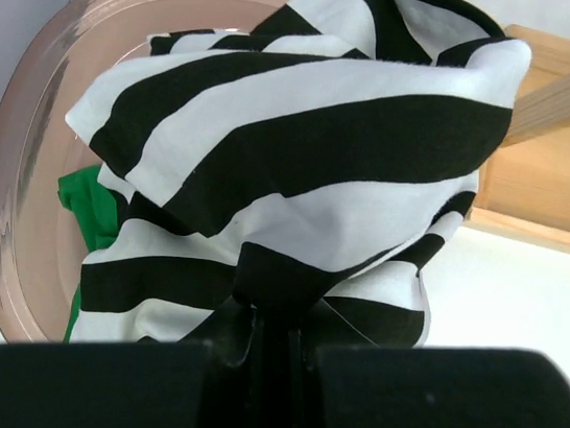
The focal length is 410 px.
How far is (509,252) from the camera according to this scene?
494mm

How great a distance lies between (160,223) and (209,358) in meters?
0.098

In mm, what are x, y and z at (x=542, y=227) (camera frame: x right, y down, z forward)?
(286, 14, 447)

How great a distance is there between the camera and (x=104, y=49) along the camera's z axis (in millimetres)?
424

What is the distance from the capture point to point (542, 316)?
1.607 feet

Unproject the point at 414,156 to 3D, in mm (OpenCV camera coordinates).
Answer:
(28, -12, 87)

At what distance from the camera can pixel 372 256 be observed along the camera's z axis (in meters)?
0.089

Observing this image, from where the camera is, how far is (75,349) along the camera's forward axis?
0.034m

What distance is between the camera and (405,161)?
0.286 ft

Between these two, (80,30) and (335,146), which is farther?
(80,30)

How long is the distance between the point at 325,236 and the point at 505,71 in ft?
0.187

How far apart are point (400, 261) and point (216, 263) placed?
56 millimetres

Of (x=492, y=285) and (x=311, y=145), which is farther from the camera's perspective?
(x=492, y=285)

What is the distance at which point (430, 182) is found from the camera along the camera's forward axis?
3.49 inches

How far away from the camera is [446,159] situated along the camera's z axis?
0.088 metres

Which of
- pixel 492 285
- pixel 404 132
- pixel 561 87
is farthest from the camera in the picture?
pixel 492 285

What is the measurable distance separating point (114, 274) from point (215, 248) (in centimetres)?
3.6

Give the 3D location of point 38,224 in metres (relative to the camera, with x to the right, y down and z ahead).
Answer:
(-0.250, 0.011, 0.410)

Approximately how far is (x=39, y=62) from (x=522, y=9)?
572 millimetres

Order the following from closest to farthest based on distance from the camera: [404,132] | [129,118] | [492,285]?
1. [404,132]
2. [129,118]
3. [492,285]

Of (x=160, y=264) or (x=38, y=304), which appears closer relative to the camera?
(x=160, y=264)

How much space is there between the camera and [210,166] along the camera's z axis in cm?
10.1

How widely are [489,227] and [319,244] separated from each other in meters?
0.428
